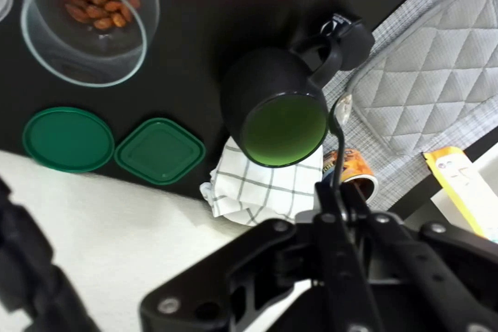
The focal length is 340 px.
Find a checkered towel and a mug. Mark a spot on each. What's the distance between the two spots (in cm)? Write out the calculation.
Checkered towel: pixel (252, 192), depth ≈ 44.1 cm
Mug: pixel (273, 99), depth ≈ 29.4 cm
Difference in the image plane ≈ 9.6 cm
Depth difference = 44.1 - 29.4 = 14.7 cm
Distance = sqrt(difference in the image plane^2 + depth difference^2) = sqrt(9.6^2 + 14.7^2) = 17.6 cm
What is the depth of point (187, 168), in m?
0.44
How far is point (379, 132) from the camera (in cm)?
48.8
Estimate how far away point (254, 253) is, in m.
0.10
